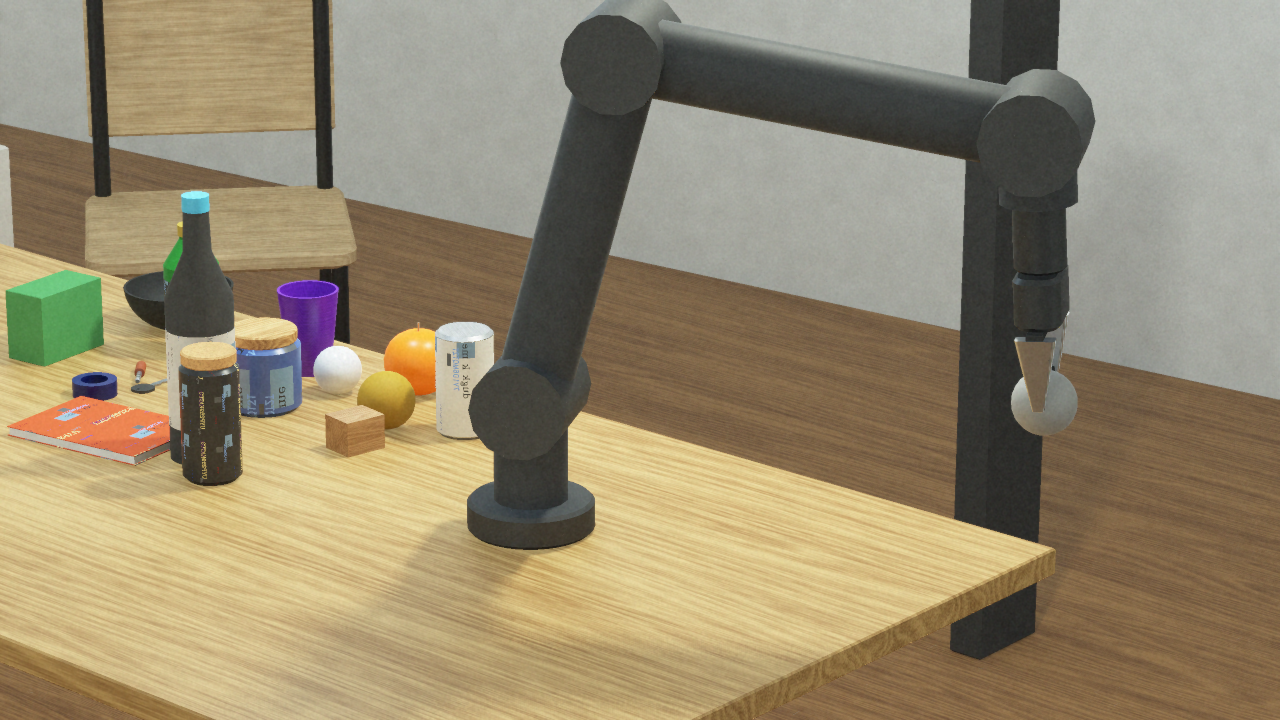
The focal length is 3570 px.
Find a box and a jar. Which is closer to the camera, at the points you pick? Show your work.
Box: at (54, 317), depth: about 428.2 cm
Jar: at (210, 414), depth: about 386.0 cm
Compare the depths: 386.0 < 428.2
Closer: jar
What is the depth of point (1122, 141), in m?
6.601
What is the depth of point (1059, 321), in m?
3.535
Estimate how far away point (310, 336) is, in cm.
422.8
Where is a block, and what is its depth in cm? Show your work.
Location: (355, 431)
Edge pixels: (326, 438), (384, 423)
Size in pixels = sqrt((384 - 326)^2 + (438 - 423)^2) = 60 px
Actual size: about 6.7 cm
Depth = focal length * actual size / size in pixels = 3570 * 6.7 / 60 = 398.6 cm
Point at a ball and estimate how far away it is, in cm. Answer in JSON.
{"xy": [337, 370], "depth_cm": 415.7}
